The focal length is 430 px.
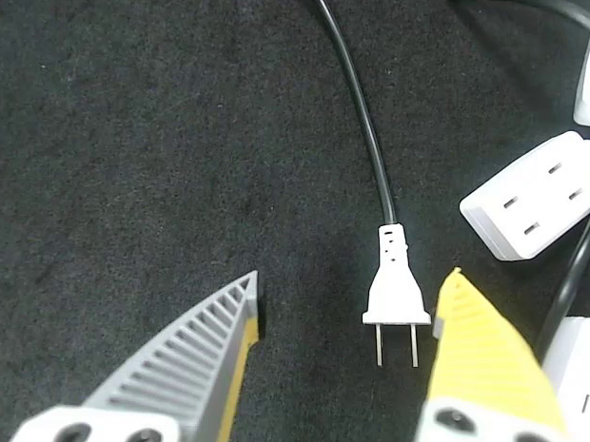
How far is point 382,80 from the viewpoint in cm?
18.2

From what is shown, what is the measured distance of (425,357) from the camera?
171mm

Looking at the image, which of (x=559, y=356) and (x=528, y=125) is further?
(x=528, y=125)

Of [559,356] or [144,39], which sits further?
[144,39]

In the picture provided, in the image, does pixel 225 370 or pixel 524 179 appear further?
pixel 524 179

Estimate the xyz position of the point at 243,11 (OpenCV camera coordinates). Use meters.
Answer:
(-0.022, -0.089, 0.183)

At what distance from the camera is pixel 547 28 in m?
0.187

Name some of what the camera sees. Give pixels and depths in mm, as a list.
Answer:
- loose plug [397, 293]: 160 mm

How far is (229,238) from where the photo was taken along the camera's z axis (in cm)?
17.3

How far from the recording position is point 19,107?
17.5 centimetres

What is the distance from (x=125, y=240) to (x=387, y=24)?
5.57 inches

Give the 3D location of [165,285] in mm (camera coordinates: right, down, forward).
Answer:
(-51, 26, 170)

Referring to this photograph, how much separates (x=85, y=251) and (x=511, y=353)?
0.151 metres

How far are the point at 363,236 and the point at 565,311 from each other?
0.079 metres

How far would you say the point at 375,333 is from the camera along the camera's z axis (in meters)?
0.172

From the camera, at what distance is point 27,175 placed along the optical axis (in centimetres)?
17.2

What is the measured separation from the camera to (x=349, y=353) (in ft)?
0.560
